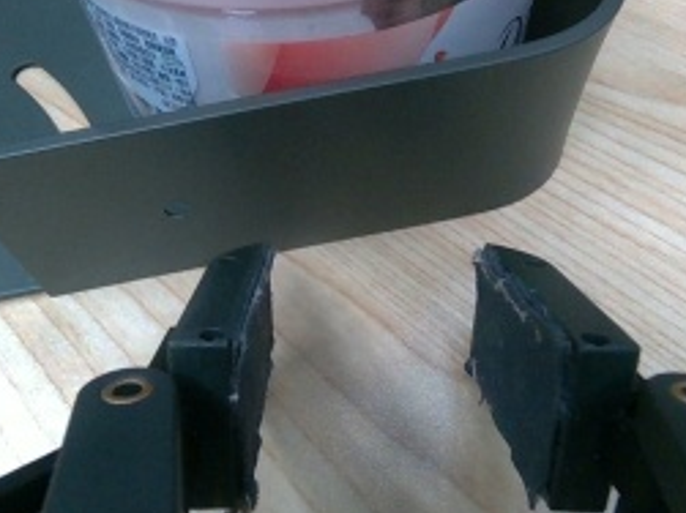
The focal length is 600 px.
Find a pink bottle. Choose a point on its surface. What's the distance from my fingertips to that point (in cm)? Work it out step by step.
Where the fingertips would meet: at (362, 312), depth: about 11.2 cm
Pink bottle: at (233, 17), depth: about 8.5 cm
Forward = object depth - fingertip depth = 8.5 - 11.2 = -2.7 cm
Right of the fingertips: about -2.1 cm
Down from the fingertips: about -4.4 cm
Distance = sqrt(forward^2 + right^2 + down^2) = sqrt((-2.7)^2 + (-2.1)^2 + (-4.4)^2) = 5.6 cm
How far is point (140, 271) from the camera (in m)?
0.122
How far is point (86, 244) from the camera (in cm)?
11.1
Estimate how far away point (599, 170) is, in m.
0.130
